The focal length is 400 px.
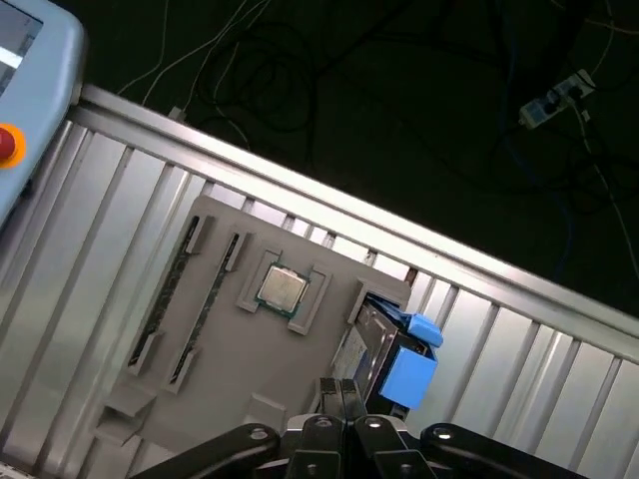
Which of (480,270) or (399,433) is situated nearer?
(399,433)

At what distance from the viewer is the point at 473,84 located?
1191 mm

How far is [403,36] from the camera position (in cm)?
119.6

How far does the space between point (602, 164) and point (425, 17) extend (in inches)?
27.56

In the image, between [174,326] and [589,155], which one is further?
[589,155]

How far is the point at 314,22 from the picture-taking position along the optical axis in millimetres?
1206

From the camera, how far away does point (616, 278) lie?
1.19 m

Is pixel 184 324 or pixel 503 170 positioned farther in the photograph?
pixel 503 170

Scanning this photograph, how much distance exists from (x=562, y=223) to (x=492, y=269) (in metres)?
1.03

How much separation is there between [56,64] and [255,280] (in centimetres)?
24.2

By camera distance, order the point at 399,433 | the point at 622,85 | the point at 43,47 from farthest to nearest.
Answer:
the point at 622,85 → the point at 43,47 → the point at 399,433

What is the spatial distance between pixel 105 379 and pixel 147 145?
0.21m

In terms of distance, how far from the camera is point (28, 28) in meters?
0.32

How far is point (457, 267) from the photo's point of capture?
0.36 meters

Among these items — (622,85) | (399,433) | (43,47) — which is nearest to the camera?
(399,433)

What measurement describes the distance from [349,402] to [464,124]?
3.989ft

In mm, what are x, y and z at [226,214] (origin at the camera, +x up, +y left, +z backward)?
(27, 82, -348)

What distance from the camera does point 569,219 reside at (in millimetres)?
1191

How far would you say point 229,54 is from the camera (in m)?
1.21

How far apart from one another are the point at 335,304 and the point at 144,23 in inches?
50.61

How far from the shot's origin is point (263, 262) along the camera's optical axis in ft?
1.11

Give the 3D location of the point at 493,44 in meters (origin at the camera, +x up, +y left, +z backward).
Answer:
(0.611, -0.530, -1.189)

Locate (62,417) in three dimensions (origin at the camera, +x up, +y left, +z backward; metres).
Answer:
(-0.155, 0.231, -0.350)
